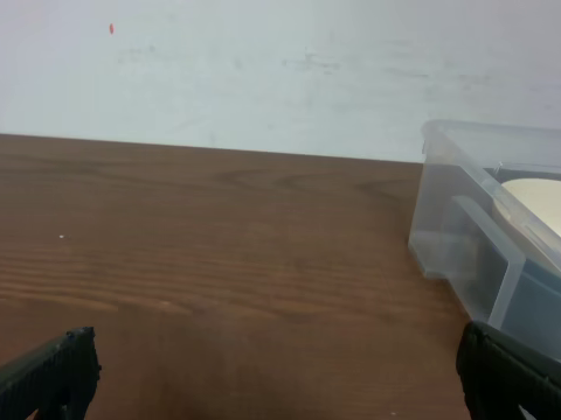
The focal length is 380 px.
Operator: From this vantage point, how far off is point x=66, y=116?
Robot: Looks like 578 mm.
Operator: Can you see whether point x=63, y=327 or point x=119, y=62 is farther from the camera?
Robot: That would be point x=119, y=62.
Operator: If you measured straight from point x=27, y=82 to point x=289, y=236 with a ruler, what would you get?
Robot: About 461 mm.
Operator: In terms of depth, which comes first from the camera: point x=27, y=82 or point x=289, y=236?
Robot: Going with point x=289, y=236.
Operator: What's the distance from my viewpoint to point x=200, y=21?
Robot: Roughly 516 mm.
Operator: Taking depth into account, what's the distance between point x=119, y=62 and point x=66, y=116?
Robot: Somewhere around 128 mm.
